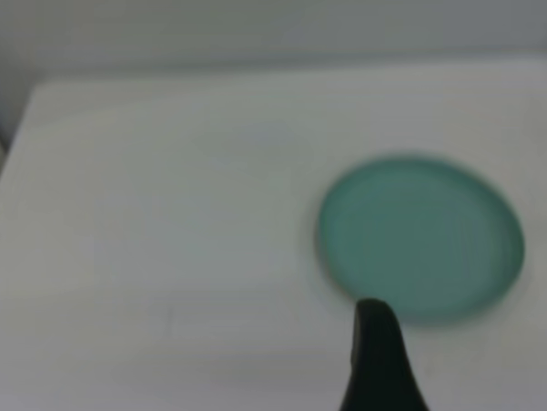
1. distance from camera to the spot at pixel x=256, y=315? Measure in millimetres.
508
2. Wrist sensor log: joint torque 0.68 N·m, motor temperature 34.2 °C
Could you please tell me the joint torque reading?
0.68 N·m
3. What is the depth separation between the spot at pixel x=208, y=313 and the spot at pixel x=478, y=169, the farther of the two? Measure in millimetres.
90
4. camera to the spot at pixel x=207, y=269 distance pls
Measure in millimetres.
539
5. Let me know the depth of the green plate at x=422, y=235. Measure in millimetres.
557
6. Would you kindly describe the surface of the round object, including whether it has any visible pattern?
It looks plain and smooth, with no visible pattern.
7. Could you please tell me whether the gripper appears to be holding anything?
No, the gripper doesn't appear to be holding anything.
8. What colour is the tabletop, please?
White or pale grey
